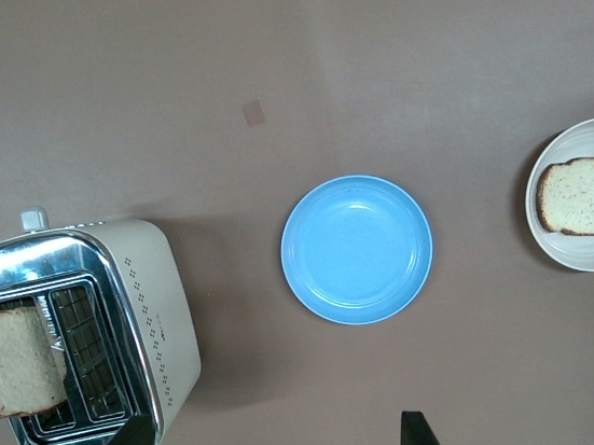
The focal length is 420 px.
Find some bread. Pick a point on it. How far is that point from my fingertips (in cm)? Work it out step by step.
Where the fingertips would meet: pixel (280, 421), depth ≈ 16.4 cm
Bread: pixel (586, 196), depth ≈ 54.0 cm
Ahead = object depth - fingertip depth = 54.0 - 16.4 = 37.6 cm
Right of the fingertips ≈ 37.7 cm
Down from the fingertips ≈ -14.9 cm
Straight-line distance = √(ahead² + right² + down²) = √(37.6² + 37.7² + (-14.9)²) = 55.3 cm
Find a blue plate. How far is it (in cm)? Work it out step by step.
Pixel: (357, 241)
Edges: (281, 249), (431, 249)
Span in pixels = 431 - 281 = 150 px
True span ≈ 19.9 cm
Depth = focal length × true span / span in pixels = 420 × 19.9 / 150 = 55.7 cm
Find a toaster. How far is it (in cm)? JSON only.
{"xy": [102, 284], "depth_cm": 39.6}
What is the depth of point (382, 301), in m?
0.572
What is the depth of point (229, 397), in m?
0.610
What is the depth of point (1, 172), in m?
0.557
